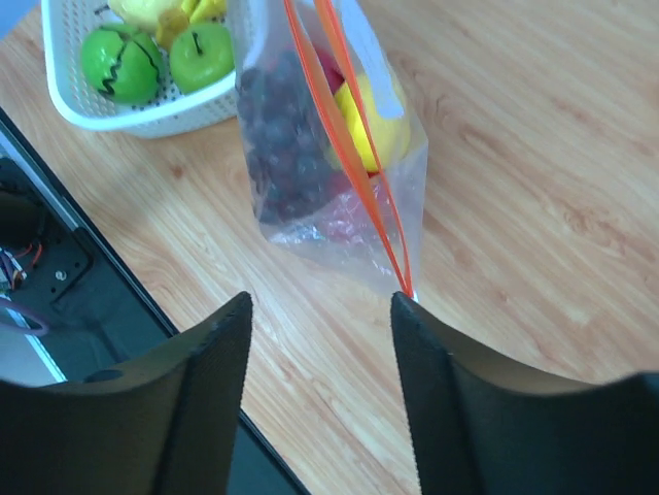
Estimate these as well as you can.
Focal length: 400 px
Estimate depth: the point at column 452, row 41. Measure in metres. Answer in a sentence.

Measured from the camera, the point at column 452, row 41 is 0.420 metres away.

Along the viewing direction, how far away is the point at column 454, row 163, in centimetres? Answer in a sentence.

The point at column 454, row 163 has a depth from the camera of 40.0 centimetres.

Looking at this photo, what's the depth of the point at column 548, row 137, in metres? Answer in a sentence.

In camera coordinates, the point at column 548, row 137 has a depth of 0.386 metres.

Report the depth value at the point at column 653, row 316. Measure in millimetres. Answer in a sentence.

The estimated depth of the point at column 653, row 316 from the camera is 345 millimetres.

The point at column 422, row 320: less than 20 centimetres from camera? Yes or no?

yes

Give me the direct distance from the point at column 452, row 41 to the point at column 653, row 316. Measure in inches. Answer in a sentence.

Measured point to point, the point at column 452, row 41 and the point at column 653, row 316 are 12.8 inches apart.

